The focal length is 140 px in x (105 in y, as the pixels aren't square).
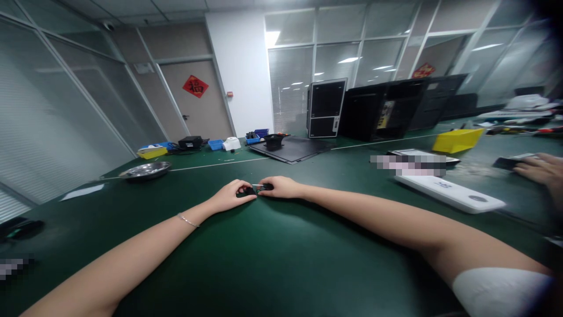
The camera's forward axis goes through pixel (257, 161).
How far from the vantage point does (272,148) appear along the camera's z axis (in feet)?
2.546

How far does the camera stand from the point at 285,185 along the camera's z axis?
34.4 centimetres

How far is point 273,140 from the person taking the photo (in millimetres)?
789

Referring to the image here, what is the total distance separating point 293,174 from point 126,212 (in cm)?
80.2

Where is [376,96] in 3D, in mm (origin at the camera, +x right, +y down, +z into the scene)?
(551, -400, 638)

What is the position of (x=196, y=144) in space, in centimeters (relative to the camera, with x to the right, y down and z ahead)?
(-46.2, -16.5, 103.2)

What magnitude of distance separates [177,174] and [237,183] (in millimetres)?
379

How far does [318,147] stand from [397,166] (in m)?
0.334

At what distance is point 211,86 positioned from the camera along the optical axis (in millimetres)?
2587

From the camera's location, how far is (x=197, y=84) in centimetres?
253.9

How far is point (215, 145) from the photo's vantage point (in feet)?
3.093

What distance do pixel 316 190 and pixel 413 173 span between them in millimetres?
397

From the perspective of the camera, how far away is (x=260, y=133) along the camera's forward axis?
1.029 metres

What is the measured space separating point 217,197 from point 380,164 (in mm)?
591

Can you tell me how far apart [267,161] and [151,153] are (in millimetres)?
802

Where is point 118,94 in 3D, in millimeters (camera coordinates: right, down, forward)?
(-2283, -1444, 2251)

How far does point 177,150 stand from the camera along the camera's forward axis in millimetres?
1002

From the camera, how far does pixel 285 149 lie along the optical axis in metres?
0.751
